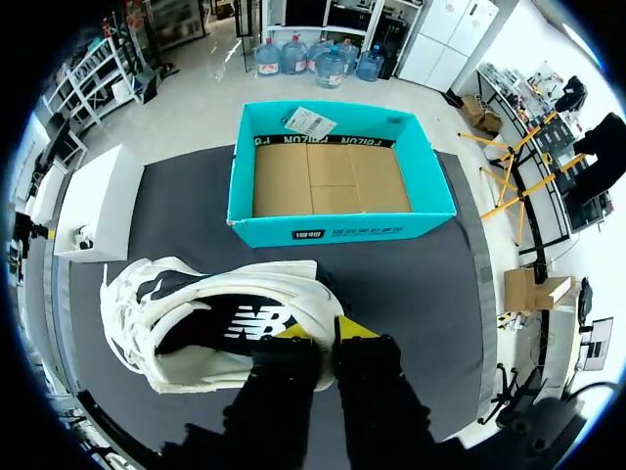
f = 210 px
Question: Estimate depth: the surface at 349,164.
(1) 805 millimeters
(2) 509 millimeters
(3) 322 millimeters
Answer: 2

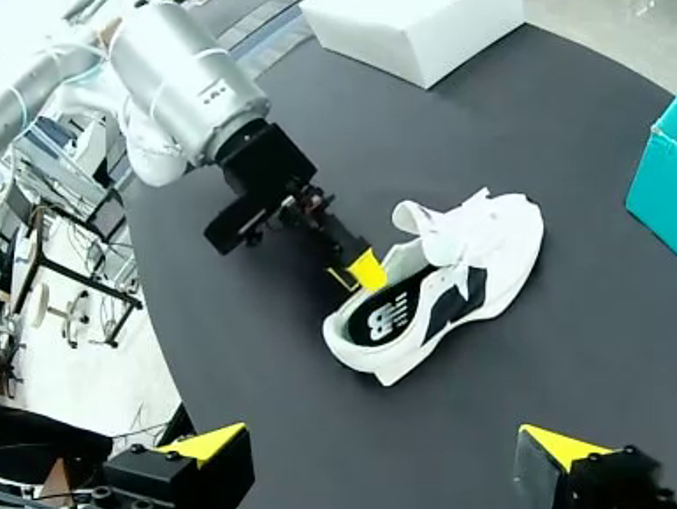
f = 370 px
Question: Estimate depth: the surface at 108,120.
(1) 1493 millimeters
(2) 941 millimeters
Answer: 1

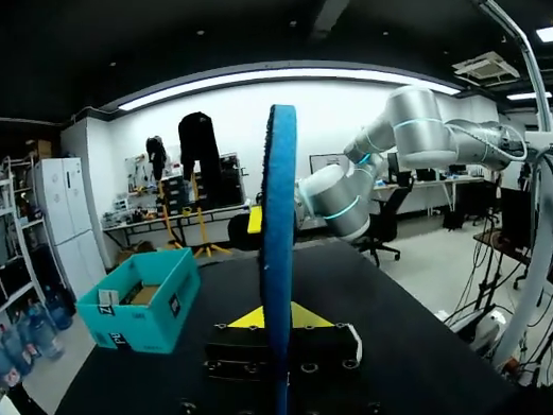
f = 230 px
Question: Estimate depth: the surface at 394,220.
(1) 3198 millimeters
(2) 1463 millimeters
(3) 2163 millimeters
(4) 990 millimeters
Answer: 3

